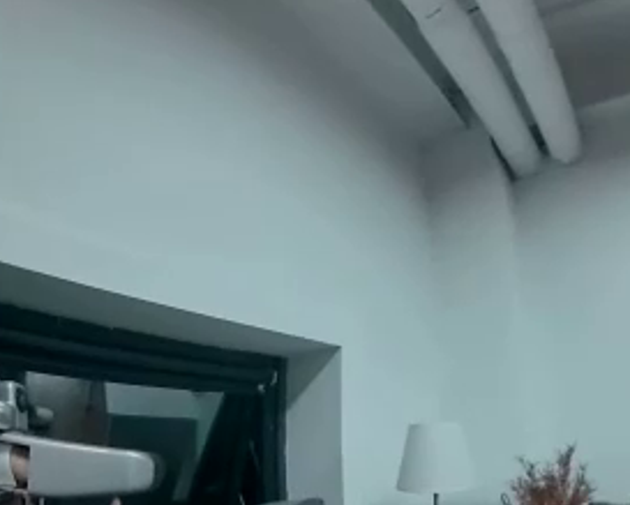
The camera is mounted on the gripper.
* **sensor-to-pixel [158, 109] distance:** 0.89 meters
* **pixel [506, 208] → pixel [388, 137] length:** 0.65 meters
* **line length pixel [128, 390] to pixel [467, 51]:** 1.57 meters
* **pixel [409, 98] to pixel [467, 51] depth separation:** 0.51 meters
* **nearest to cam (pixel [499, 261]|pixel [388, 137]):** Pixel [499, 261]
* **pixel [506, 208] depth from viewpoint:** 1.42 meters
* **3D distance between pixel [499, 261] and pixel [409, 98]:** 0.91 meters
* **lens-to-pixel [128, 390] distance:** 1.04 meters
